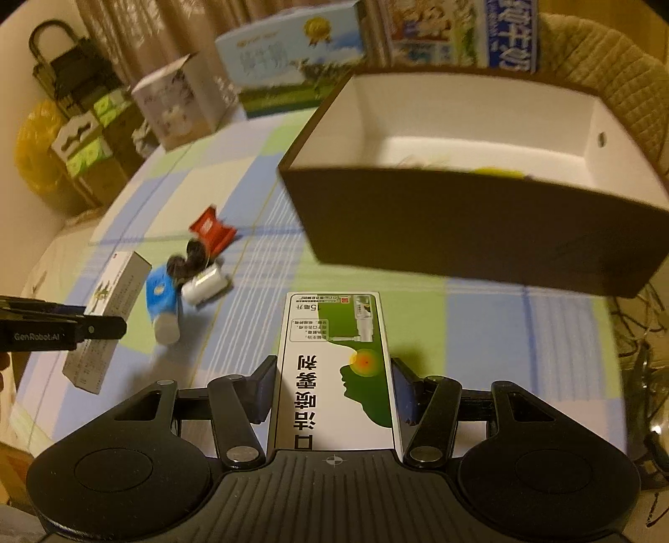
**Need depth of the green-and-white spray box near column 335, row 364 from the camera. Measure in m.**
0.125 meters.

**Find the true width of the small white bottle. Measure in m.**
0.029 meters.

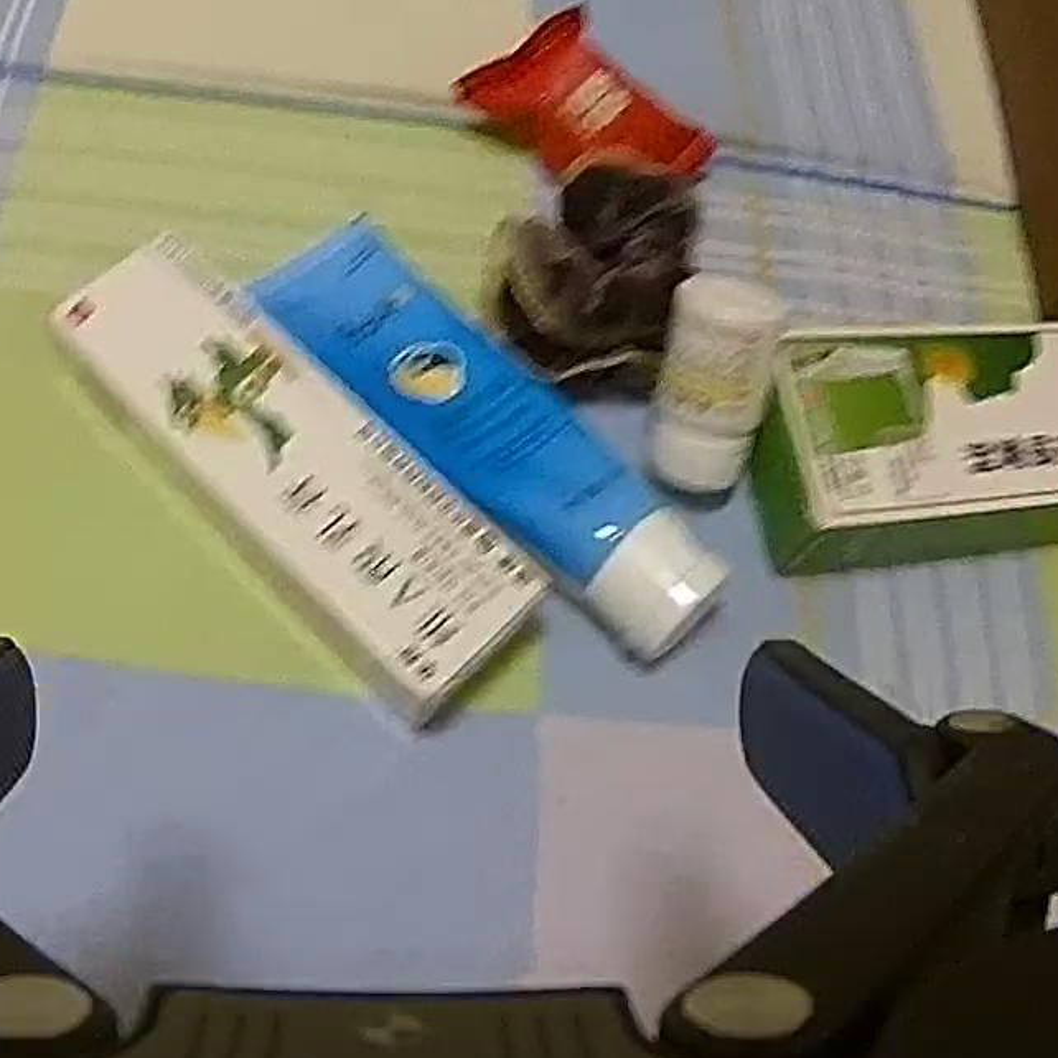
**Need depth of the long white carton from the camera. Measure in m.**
0.265 meters.

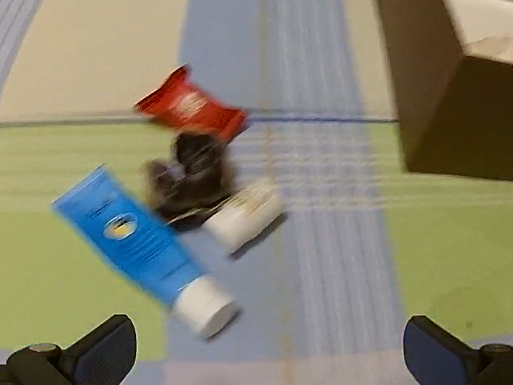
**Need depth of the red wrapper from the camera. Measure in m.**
0.330 meters.

